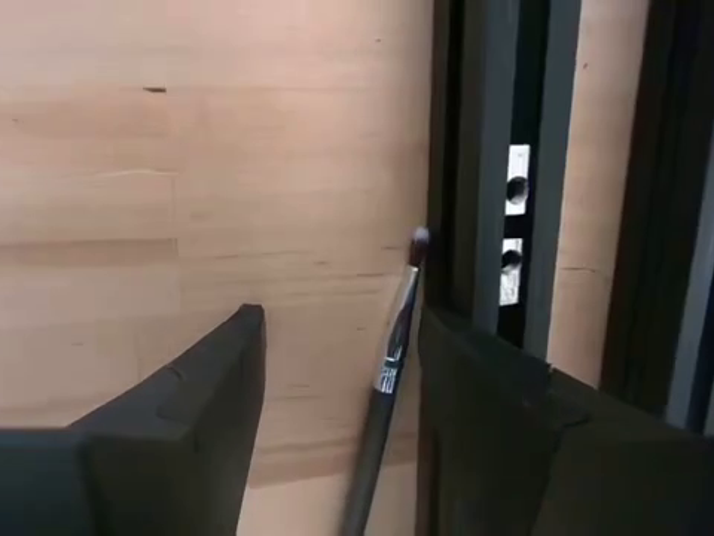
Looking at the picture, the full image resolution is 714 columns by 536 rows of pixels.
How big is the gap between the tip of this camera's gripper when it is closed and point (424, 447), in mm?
35

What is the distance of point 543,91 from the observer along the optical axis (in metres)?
0.10

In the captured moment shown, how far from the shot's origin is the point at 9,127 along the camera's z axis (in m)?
0.08

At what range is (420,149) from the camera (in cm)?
10.7

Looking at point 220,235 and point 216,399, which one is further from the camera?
point 220,235

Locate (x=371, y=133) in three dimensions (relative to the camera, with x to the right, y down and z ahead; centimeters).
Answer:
(0.3, -2.9, 10.3)

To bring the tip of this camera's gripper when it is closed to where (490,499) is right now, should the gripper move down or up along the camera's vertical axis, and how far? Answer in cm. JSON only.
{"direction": "down", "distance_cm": 1.8}

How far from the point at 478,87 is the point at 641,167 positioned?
0.05 metres

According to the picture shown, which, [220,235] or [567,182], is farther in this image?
[567,182]

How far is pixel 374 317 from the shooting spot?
0.11 metres

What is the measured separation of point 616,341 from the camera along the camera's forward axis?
131mm

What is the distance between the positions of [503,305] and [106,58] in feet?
0.31

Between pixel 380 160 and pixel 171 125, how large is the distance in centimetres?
4.3

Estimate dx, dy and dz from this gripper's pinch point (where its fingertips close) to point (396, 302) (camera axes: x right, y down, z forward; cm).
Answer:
(1.0, -1.1, 0.4)

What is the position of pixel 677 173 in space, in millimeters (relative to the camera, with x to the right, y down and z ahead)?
(71, -21, 116)

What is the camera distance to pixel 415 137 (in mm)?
106

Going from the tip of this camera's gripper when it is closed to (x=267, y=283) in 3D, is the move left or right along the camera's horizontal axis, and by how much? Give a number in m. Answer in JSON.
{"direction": "left", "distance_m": 0.018}

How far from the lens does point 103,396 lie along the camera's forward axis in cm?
9.7

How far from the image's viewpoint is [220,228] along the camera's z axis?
0.10 m

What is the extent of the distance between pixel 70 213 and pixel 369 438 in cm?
8.3

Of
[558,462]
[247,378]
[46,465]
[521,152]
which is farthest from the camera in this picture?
[521,152]

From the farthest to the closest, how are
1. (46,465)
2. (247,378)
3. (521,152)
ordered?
(521,152) → (247,378) → (46,465)

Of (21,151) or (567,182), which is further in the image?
(567,182)

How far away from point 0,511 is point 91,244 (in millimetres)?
65

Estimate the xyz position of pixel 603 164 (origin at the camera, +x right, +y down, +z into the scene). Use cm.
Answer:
(5.8, -2.5, 12.1)

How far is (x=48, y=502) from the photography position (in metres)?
0.03

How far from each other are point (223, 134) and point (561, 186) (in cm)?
7.1
